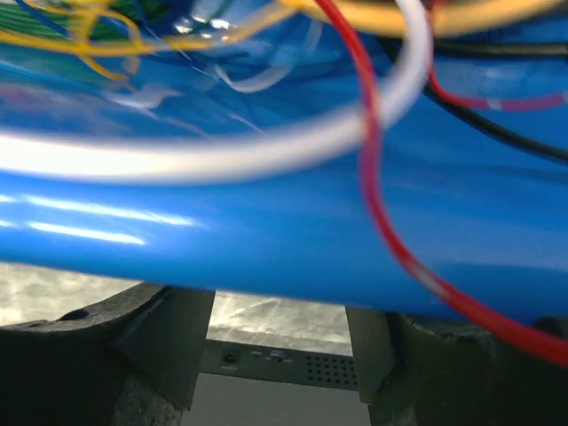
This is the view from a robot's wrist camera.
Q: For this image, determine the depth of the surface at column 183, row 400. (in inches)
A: Close to 4.1 inches.
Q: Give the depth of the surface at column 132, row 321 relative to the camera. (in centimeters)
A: It's 7.3 centimeters away.
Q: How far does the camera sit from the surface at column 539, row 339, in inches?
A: Close to 1.4 inches.
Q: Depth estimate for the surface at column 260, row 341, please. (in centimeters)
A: The depth is 20.1 centimeters.
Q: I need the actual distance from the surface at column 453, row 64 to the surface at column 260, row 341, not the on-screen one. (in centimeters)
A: Roughly 16.9 centimeters in a straight line.
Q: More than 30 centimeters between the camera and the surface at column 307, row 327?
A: No.
